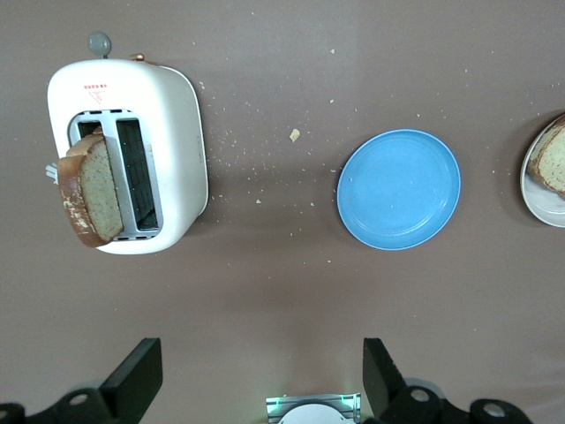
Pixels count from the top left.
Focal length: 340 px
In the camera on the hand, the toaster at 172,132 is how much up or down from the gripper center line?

13.6 cm up

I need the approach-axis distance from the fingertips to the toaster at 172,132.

23.6 cm

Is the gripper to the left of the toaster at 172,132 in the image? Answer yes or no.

No

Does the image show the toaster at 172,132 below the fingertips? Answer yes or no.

No

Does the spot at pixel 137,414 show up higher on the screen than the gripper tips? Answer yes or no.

No

